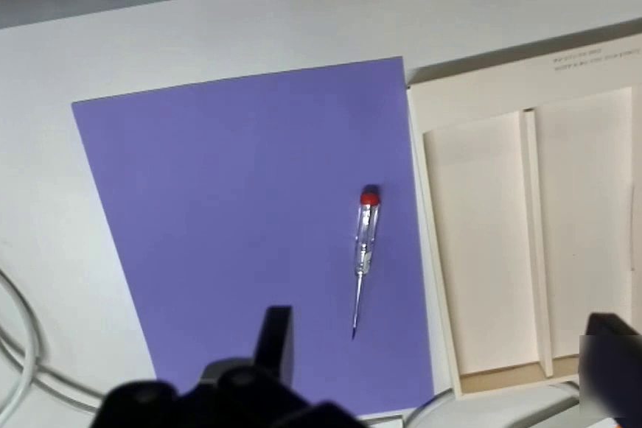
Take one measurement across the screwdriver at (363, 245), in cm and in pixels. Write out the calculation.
True size ≈ 14.4 cm
Endpoints: (351, 338), (372, 185)
Size in pixels = √((372 − 351)² + (338 − 185)²) = 154 px
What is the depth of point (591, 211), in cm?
46.1
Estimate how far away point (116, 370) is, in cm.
50.8
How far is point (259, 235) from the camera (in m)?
0.462
